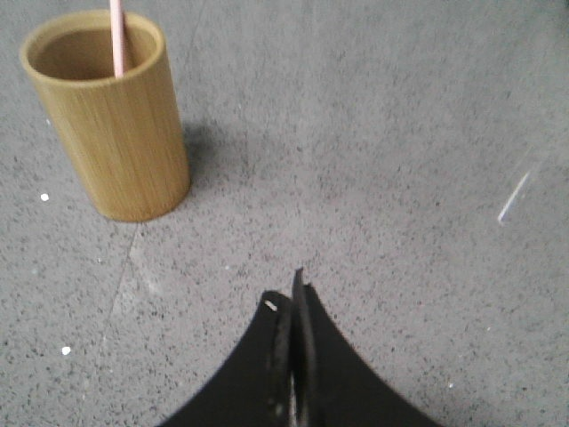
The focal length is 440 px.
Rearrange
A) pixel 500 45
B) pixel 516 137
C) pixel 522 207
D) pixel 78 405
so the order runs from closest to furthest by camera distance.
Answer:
pixel 78 405, pixel 522 207, pixel 516 137, pixel 500 45

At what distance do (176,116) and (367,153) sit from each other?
0.574ft

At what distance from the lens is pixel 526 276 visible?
0.321 metres

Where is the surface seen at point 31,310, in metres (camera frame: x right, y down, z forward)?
(-0.167, 0.071, 0.296)

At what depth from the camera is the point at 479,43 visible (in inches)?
20.15

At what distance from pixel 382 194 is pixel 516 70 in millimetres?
246

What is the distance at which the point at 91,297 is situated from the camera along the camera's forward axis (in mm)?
302

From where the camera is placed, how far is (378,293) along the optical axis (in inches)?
12.18

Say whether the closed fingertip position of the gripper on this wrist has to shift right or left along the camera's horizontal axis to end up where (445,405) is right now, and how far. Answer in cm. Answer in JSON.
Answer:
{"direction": "right", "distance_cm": 9.5}

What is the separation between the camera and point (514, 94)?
17.80 inches

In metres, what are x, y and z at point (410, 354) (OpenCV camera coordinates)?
(0.083, 0.097, 0.284)

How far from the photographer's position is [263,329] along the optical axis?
9.1 centimetres

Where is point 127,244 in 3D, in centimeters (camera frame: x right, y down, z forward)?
(-11.5, 3.1, 32.9)

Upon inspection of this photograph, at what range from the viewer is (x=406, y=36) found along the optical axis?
1.691 ft

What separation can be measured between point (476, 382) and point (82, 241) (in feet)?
0.943

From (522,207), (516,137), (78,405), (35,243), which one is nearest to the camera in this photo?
(78,405)

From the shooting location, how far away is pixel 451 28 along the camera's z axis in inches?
20.85

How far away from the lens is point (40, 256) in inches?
12.63

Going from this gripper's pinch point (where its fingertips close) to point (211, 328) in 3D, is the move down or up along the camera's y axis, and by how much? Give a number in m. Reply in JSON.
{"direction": "down", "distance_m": 0.051}

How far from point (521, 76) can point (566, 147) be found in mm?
108

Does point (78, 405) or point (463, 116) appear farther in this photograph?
point (463, 116)

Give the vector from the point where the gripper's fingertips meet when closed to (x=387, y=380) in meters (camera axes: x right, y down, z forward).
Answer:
(0.062, 0.078, 0.157)

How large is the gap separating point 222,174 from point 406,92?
0.702 ft

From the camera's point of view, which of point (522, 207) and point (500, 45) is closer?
point (522, 207)

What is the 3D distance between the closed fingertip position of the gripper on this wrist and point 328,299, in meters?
0.194

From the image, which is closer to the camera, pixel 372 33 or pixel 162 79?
pixel 162 79

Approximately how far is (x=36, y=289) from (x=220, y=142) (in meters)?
0.187
